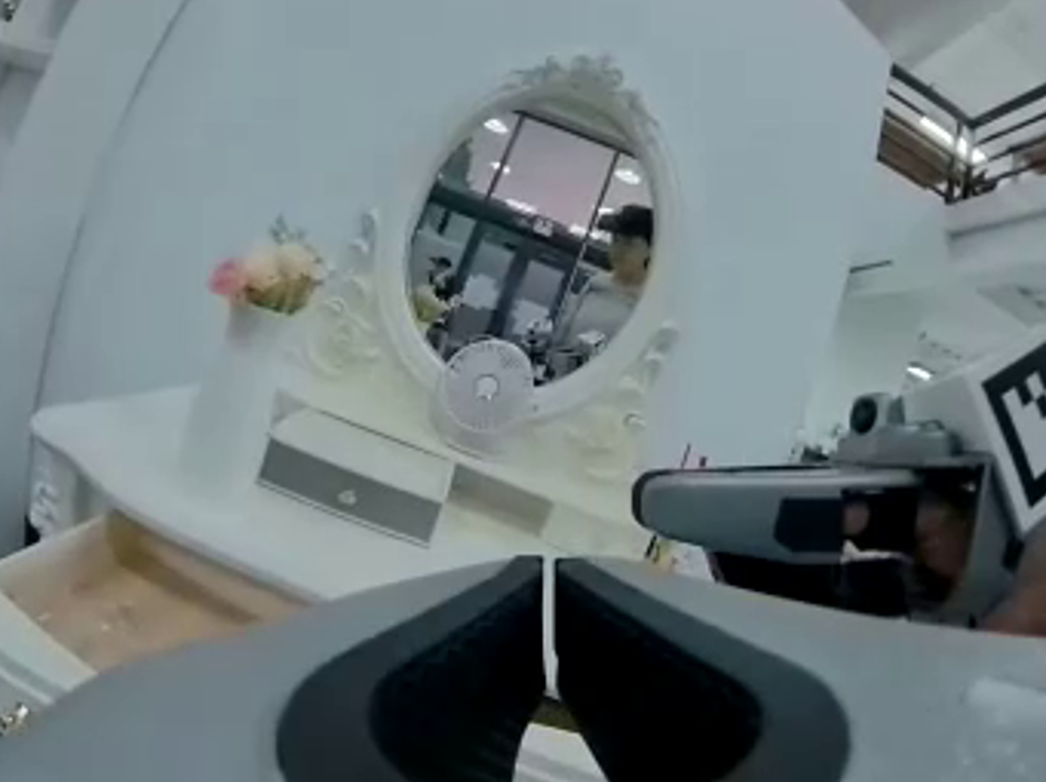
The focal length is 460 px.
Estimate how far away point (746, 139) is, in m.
0.863
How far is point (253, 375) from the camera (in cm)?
46.1
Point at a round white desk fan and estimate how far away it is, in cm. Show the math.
Position in the image: (480, 400)
Endpoints: (459, 446), (510, 345)
Apparent size = sqrt((510 - 459)^2 + (446 - 345)^2) = 113 px
True size: about 18.4 cm
Distance from the camera = focal length * true size / apparent size = 460 * 18.4 / 113 = 74.9 cm
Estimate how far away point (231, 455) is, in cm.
45.6
